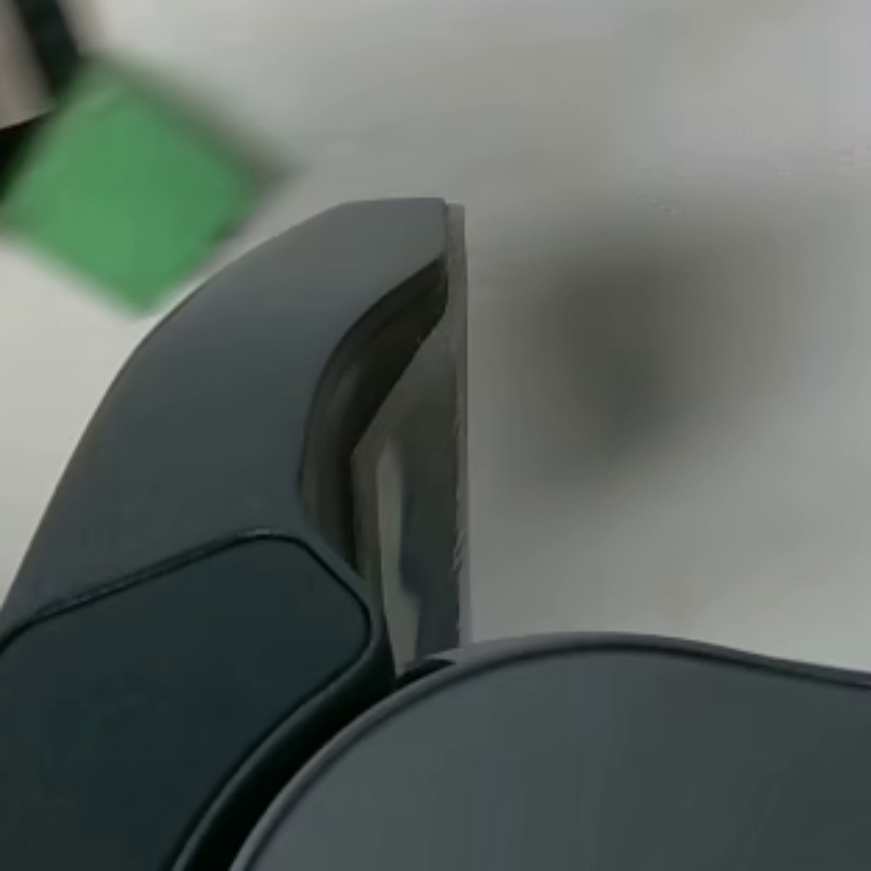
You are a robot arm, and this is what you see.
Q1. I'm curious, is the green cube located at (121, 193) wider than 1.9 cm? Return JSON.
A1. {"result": true}

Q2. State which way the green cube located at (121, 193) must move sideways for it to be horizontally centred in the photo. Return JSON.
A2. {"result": "right"}

